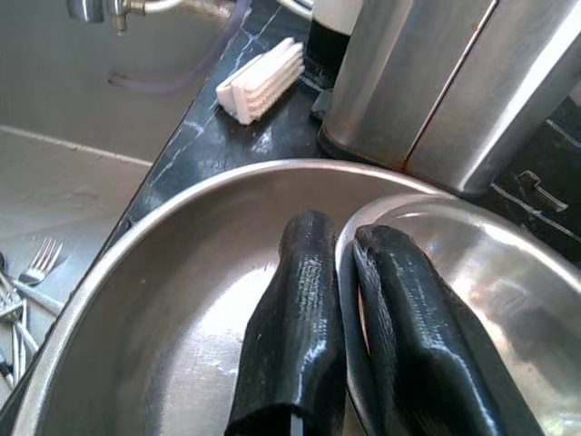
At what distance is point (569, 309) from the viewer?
144 mm

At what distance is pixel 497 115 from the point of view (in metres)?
0.185

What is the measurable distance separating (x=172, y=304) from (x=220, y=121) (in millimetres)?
134

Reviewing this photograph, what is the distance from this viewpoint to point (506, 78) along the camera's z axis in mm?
171

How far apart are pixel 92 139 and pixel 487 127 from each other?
466 mm

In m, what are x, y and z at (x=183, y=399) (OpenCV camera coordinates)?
(-0.035, 0.062, 0.118)

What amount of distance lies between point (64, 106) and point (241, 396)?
49.6 cm

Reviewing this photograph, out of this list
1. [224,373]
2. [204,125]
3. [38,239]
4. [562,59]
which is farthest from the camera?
[38,239]

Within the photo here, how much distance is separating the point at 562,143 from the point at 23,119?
60.4 centimetres

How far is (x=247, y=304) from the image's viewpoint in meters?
0.144

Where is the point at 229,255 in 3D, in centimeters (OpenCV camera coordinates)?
(-2.6, 1.9, 15.2)

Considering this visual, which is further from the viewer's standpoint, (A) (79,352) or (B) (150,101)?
(B) (150,101)

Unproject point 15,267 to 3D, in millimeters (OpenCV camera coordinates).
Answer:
(-289, 60, 380)

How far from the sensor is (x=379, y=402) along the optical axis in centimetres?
6.5

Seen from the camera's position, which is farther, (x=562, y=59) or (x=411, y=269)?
(x=562, y=59)

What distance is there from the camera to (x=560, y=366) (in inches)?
5.51

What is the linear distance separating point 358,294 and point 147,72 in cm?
39.7

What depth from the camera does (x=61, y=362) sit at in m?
0.095

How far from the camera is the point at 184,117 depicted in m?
0.226

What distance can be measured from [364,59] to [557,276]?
0.135 metres

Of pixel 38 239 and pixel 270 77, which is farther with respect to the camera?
pixel 38 239

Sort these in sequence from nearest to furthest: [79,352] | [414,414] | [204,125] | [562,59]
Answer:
[414,414]
[79,352]
[562,59]
[204,125]

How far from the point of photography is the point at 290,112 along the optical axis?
0.820ft
